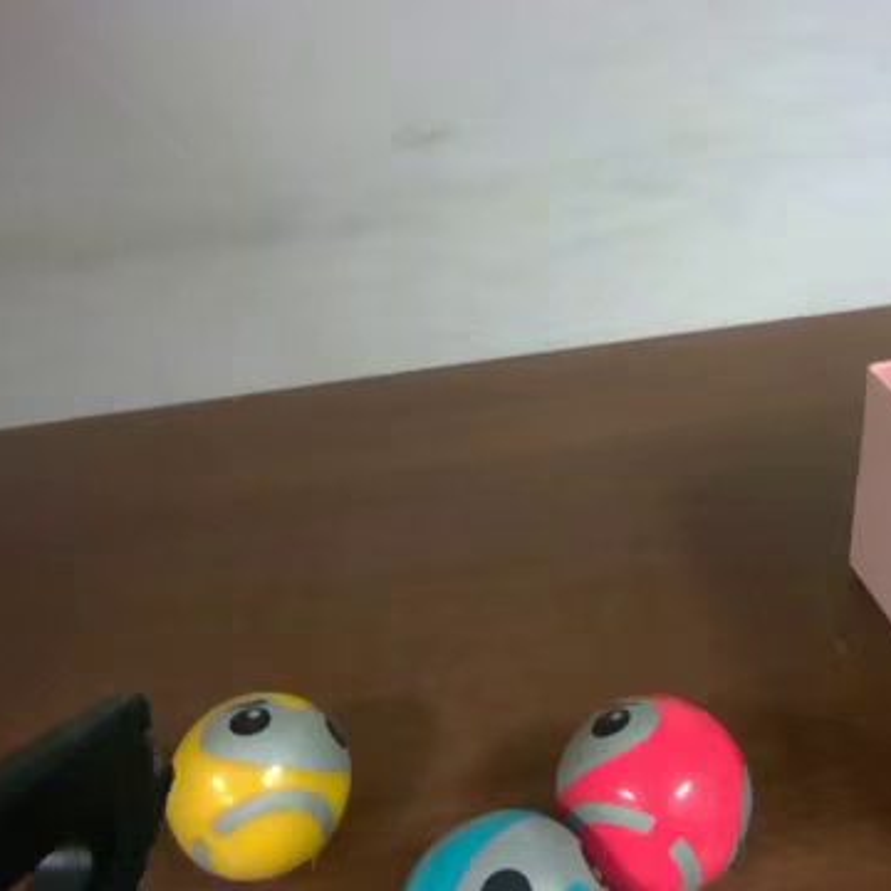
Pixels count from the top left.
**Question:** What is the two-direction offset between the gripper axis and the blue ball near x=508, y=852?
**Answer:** left: 0.011 meters and down: 0.110 meters

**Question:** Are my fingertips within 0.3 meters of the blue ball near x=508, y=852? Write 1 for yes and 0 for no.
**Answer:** 1

